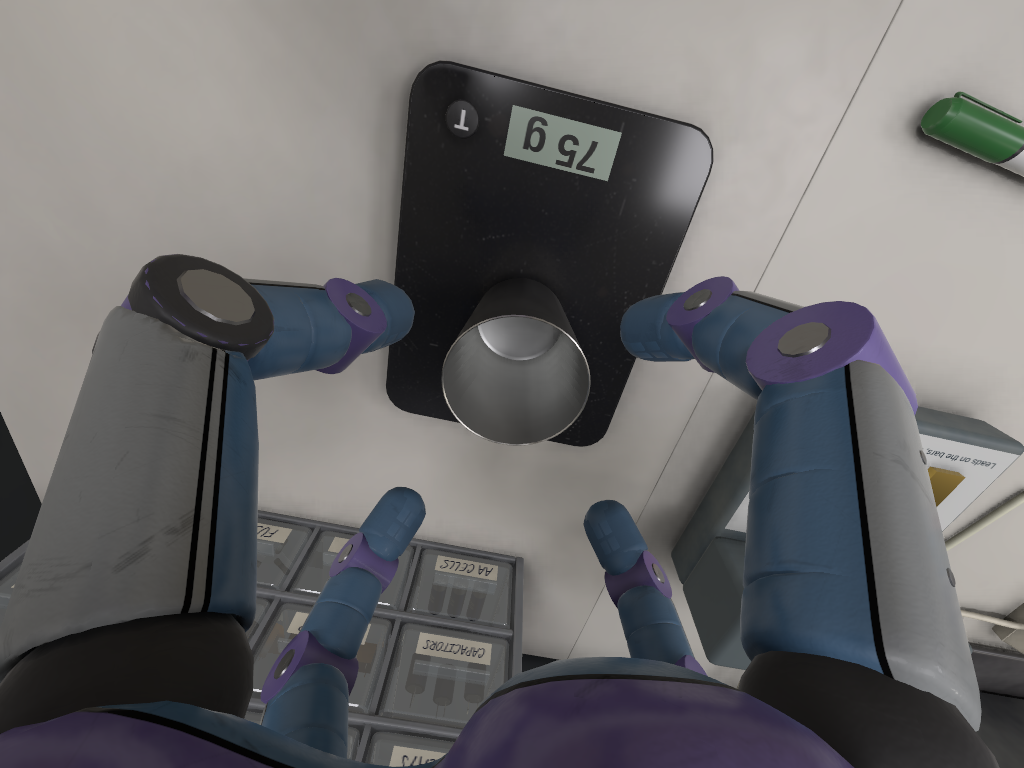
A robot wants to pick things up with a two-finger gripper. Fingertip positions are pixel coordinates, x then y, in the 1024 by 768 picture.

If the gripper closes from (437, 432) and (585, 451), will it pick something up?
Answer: No

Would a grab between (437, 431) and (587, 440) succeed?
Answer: No

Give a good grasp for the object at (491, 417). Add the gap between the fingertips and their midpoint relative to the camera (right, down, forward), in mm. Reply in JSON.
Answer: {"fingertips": [[434, 352], [600, 363]], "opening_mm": 90, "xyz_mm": [3, -14, 227]}

